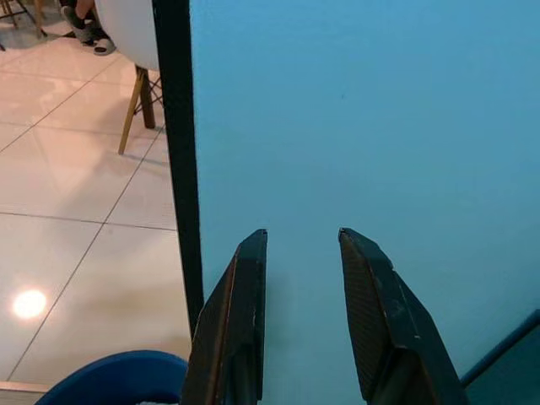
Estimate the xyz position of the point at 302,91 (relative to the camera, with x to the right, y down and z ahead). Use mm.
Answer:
(21, -70, 226)

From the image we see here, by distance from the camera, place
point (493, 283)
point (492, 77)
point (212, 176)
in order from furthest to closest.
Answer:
point (493, 283)
point (212, 176)
point (492, 77)

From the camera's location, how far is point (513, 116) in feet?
0.755

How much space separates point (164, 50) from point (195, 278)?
25.1 centimetres

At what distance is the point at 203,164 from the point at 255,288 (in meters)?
0.205

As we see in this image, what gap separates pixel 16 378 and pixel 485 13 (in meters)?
1.002

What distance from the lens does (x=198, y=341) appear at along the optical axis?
0.235ft

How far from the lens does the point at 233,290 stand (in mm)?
79

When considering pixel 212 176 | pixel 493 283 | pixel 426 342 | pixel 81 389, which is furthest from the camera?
pixel 81 389

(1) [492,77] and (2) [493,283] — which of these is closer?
(1) [492,77]

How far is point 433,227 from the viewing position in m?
0.303

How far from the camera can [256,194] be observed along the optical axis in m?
0.289

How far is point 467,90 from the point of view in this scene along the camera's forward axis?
0.220 metres

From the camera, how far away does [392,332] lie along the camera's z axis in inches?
2.72

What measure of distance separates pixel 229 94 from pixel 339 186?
0.369 ft

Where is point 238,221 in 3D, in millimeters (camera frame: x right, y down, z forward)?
(-29, 20, 312)

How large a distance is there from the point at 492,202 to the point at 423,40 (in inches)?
6.12

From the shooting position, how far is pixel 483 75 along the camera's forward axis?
21.3 centimetres

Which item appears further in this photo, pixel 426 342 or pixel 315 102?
pixel 315 102

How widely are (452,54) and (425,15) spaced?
0.030m

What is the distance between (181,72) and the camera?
230mm

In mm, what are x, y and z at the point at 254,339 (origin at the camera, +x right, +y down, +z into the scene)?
(-3, 28, 69)

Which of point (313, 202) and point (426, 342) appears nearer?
point (426, 342)
